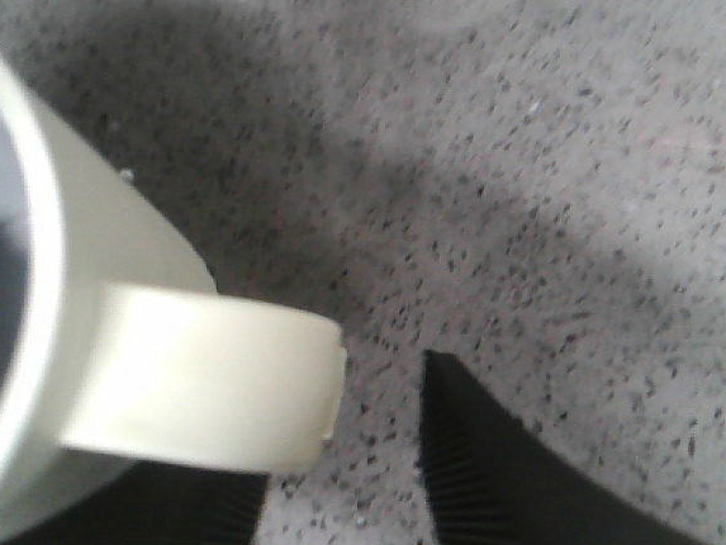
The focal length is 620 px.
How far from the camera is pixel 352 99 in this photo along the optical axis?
0.172 m

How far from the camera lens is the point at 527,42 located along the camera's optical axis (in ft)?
0.579

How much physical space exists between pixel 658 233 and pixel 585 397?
0.047m

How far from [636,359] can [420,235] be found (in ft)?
0.203

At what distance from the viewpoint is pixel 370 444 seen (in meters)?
0.154

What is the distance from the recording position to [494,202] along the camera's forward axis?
0.166 metres

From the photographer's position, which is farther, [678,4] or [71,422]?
[678,4]

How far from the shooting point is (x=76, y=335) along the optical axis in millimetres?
67

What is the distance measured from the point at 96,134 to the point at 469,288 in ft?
0.355

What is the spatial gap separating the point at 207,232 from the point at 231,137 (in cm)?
2.7

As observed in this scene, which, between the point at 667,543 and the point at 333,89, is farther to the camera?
the point at 333,89

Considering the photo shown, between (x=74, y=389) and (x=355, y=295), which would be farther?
(x=355, y=295)

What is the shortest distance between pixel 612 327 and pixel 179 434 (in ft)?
0.408

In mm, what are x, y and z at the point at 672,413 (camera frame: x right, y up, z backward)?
(75, -34, -157)

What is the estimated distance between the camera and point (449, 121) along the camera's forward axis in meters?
0.171

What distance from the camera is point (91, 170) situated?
0.079 metres

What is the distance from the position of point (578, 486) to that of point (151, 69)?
5.99 inches

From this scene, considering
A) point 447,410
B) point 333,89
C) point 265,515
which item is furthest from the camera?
point 333,89

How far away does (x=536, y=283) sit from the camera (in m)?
0.162

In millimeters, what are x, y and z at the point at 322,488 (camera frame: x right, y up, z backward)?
(-10, -51, -151)

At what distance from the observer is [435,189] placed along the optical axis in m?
0.166

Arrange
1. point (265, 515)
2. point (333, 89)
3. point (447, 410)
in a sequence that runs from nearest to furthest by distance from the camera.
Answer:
1. point (447, 410)
2. point (265, 515)
3. point (333, 89)

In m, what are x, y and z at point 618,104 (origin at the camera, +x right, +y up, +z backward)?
(0.070, 0.046, -0.173)
